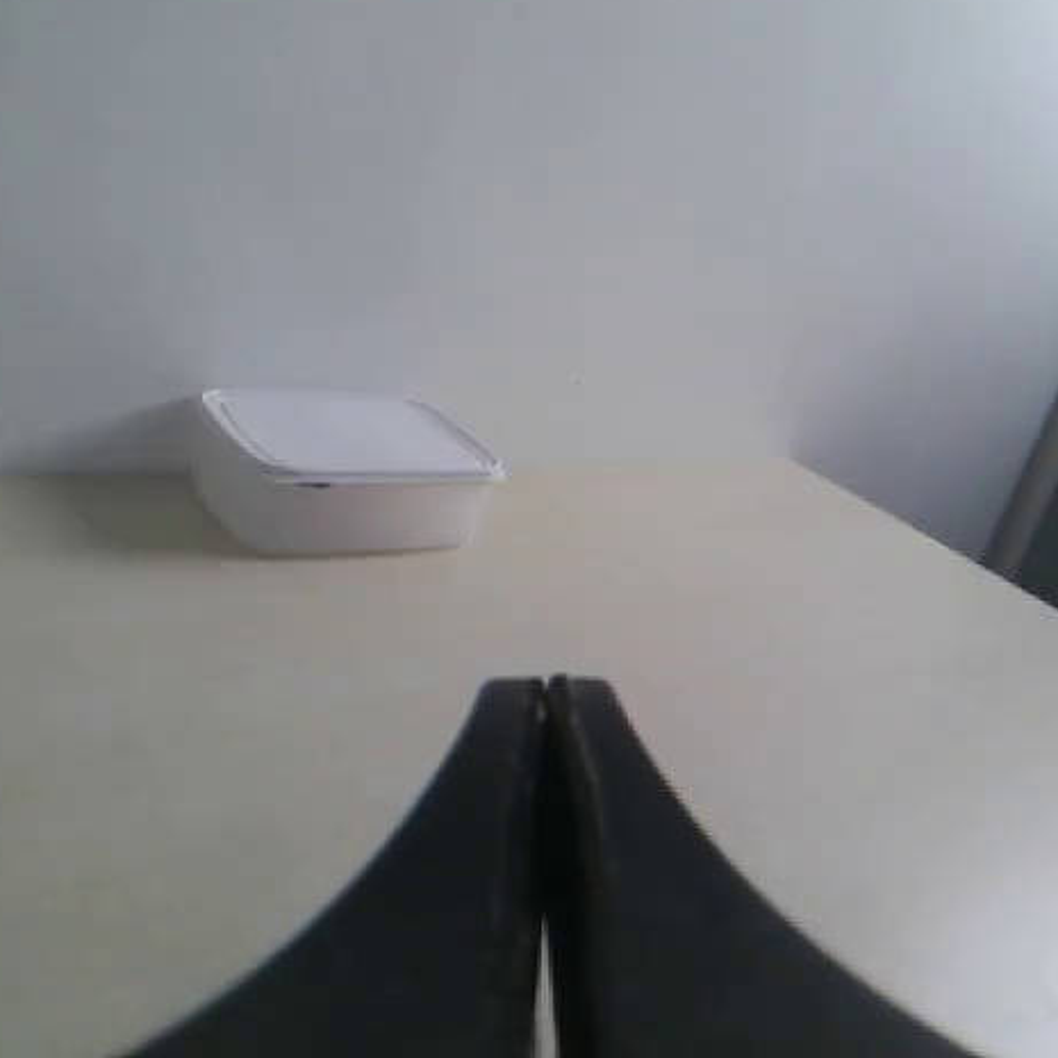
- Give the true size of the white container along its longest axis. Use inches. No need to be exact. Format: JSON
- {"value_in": 8}
